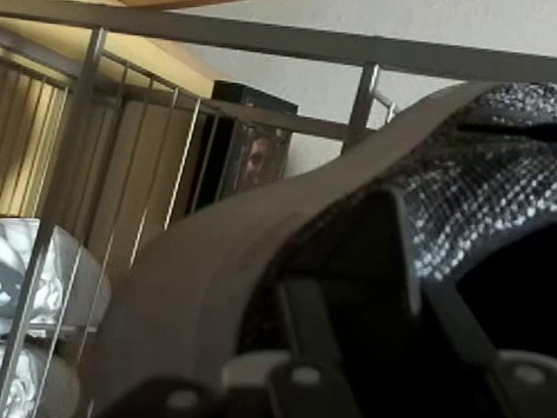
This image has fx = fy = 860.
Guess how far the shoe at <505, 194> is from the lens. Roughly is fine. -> 18 cm.
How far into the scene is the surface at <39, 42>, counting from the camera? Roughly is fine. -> 81 cm.
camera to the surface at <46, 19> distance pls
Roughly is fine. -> 60 cm.
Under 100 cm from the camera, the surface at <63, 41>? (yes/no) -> Yes.
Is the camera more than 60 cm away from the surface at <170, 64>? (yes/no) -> Yes.
